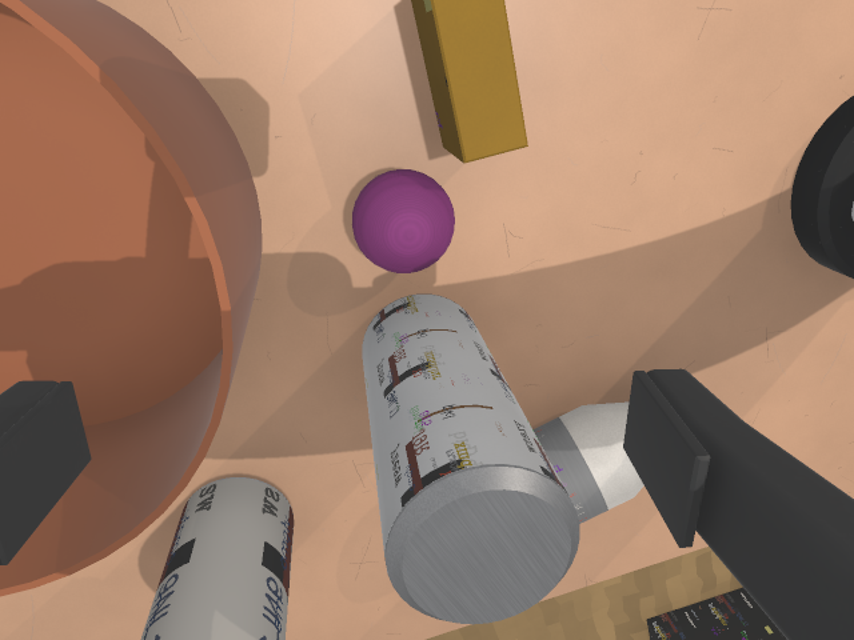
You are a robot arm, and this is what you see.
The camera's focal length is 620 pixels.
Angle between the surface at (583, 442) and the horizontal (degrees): 61
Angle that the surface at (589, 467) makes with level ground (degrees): 34
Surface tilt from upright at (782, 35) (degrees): 90
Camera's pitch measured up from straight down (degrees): 24
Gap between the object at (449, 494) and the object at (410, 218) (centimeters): 1.7
